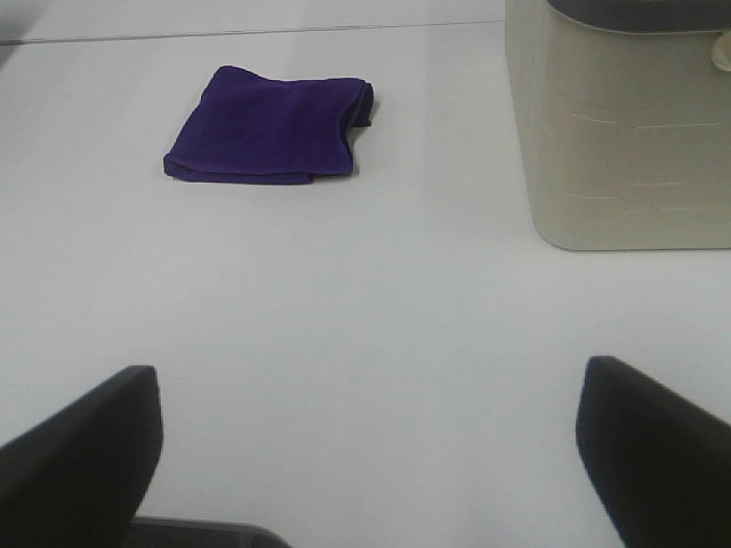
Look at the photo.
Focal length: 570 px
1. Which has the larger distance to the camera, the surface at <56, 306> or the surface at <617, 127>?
the surface at <56, 306>
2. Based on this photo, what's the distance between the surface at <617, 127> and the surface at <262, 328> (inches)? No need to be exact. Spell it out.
eleven inches
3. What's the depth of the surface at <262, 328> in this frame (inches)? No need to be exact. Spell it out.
seventeen inches
